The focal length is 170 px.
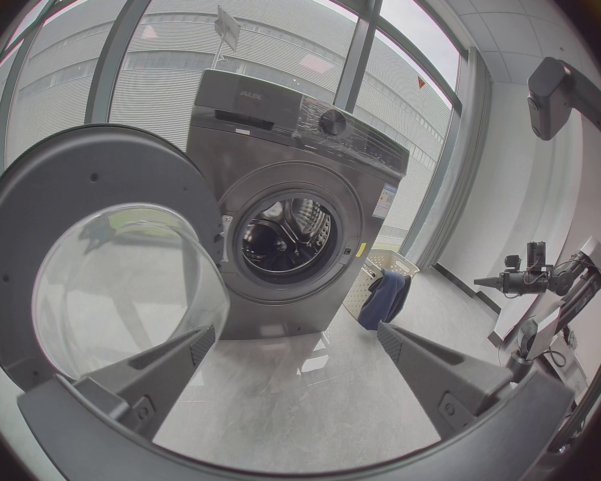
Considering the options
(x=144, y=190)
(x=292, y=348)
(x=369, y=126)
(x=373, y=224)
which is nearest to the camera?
(x=144, y=190)

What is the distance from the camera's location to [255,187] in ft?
1.24

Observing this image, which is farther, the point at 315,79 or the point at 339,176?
the point at 315,79

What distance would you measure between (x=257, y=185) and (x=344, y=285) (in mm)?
476

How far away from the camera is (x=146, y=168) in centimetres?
14.5

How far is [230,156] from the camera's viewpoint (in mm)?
323

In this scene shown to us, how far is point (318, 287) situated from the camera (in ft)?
2.00

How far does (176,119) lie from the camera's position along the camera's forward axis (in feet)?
2.33

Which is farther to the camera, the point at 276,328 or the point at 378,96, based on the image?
the point at 378,96

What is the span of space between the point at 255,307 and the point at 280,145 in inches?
19.18

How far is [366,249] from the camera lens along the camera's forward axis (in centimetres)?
58.5

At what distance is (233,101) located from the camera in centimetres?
26.3

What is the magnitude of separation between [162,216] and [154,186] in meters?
0.04

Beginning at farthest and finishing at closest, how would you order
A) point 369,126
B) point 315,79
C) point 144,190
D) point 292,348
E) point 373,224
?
point 315,79
point 292,348
point 373,224
point 369,126
point 144,190

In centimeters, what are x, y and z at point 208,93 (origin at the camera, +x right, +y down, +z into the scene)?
(-17.1, -27.9, 24.2)

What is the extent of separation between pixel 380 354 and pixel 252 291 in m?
0.72

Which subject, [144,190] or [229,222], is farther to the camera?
[229,222]

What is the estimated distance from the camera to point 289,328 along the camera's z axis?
67.8 cm

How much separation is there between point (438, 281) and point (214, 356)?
7.642ft

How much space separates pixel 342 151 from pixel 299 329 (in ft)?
2.24

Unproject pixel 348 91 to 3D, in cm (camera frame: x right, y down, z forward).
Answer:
(30.7, -91.5, 85.5)

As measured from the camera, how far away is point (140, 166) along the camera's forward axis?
0.451 feet

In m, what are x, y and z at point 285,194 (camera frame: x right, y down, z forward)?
(-0.036, -0.108, 0.403)
